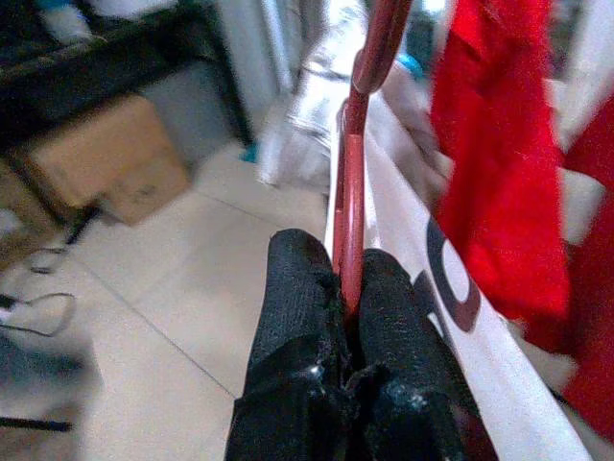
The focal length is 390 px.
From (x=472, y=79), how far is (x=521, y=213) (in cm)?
20.8

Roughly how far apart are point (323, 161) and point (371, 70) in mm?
479

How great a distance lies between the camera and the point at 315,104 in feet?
1.633

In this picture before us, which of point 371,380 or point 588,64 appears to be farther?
point 588,64

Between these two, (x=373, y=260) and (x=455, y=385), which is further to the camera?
(x=373, y=260)

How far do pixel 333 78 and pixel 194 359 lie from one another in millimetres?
909

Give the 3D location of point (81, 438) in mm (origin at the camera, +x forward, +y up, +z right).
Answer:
(1006, -558, -588)

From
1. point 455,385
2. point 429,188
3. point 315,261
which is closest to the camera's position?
point 455,385

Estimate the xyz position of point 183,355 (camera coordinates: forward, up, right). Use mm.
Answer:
(1120, -379, -355)

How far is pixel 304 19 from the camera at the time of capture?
0.581 m

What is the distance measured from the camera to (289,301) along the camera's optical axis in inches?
2.65

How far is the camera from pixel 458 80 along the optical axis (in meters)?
0.507

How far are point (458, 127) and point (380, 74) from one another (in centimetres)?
49.1

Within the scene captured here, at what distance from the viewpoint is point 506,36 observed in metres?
0.370

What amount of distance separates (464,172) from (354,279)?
0.507 meters

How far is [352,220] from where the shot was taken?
0.263ft

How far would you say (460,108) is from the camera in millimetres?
506

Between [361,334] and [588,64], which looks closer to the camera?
[361,334]

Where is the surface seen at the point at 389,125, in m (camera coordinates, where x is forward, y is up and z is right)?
(0.482, 0.127, 0.106)

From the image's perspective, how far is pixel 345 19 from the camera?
18.73 inches

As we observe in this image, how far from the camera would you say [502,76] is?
39.8 cm

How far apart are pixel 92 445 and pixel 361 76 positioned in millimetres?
1212

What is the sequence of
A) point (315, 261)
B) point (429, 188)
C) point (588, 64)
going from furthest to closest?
point (588, 64), point (429, 188), point (315, 261)
